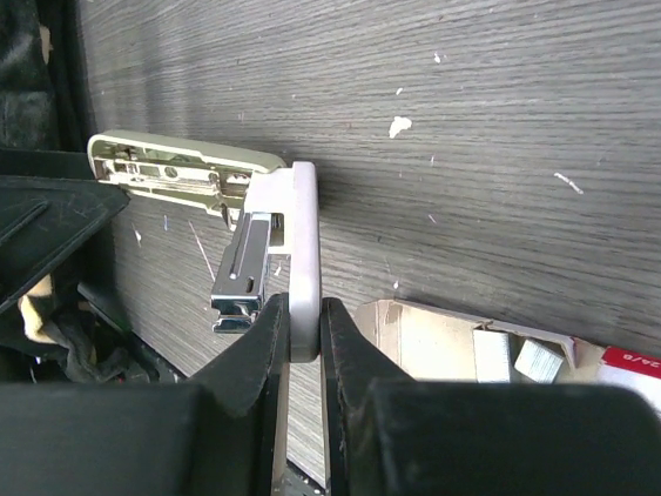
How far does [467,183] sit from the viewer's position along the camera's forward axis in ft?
0.527

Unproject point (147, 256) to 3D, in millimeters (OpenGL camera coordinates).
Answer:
(-151, -7, -374)

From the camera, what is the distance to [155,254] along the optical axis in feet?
1.185

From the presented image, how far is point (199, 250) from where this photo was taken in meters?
0.308

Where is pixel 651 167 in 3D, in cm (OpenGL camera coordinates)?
(8.4, 2.1, -12.3)

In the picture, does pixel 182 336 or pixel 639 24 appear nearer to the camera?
pixel 639 24

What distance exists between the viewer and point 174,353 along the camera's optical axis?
0.366 m

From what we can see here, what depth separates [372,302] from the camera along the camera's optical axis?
0.641 ft

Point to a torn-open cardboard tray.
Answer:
(436, 339)

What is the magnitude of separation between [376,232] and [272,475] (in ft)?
0.447

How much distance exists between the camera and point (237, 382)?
0.259ft

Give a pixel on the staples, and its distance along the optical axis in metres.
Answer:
[535,360], 0.146 metres

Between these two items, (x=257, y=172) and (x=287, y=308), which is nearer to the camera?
(x=287, y=308)

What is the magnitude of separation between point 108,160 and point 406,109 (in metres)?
0.142

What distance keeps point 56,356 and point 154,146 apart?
290 millimetres

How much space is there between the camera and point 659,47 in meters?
0.118

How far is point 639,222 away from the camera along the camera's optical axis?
12.7 centimetres

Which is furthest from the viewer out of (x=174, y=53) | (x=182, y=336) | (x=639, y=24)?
(x=182, y=336)

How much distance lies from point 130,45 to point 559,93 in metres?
0.308
